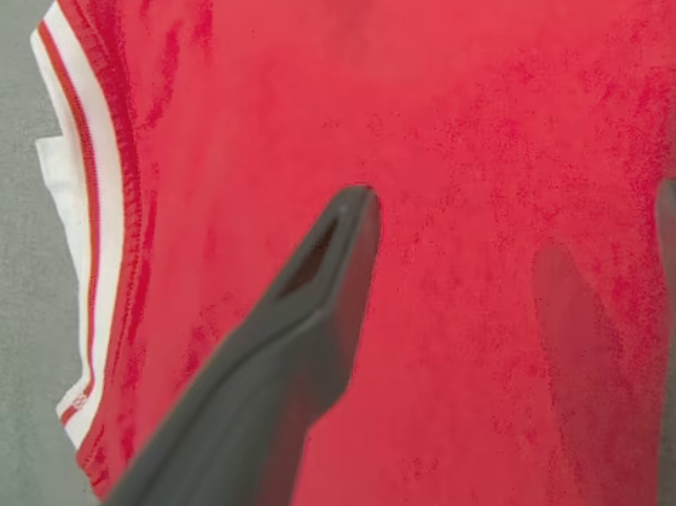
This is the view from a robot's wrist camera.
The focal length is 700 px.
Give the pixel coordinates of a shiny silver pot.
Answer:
I can't tell, because I don't see any shiny silver pot.
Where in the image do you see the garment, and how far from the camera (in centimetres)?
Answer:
(434, 110), 16.2 cm
